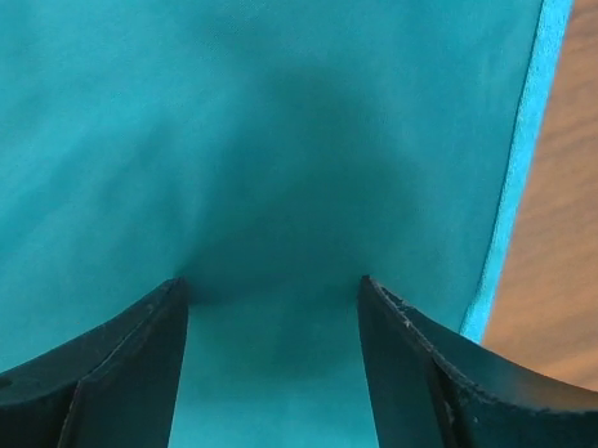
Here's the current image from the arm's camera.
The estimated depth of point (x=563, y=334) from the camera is 17.2 centimetres.
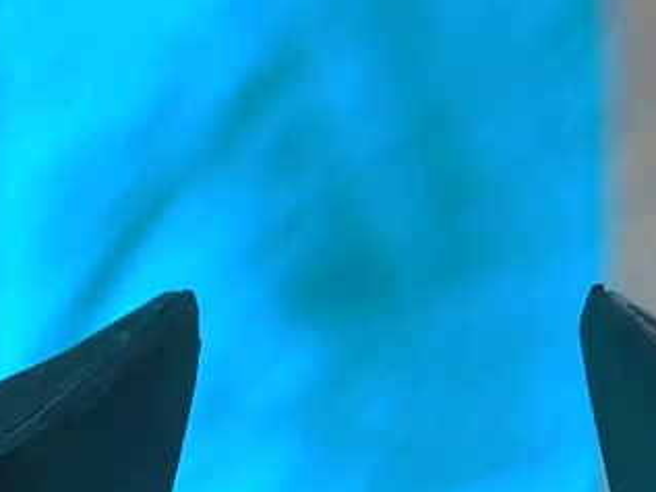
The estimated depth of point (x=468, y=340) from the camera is 21.6 centimetres.
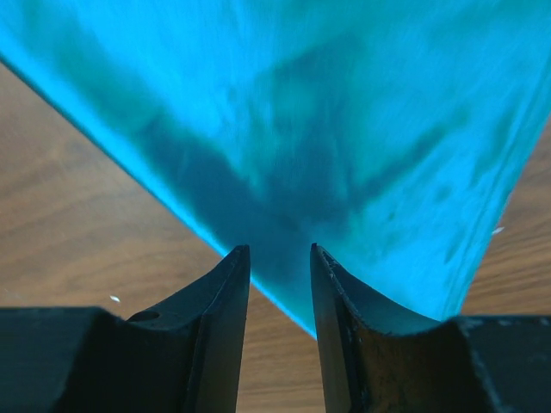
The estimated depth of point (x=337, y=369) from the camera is 7.8 centimetres.
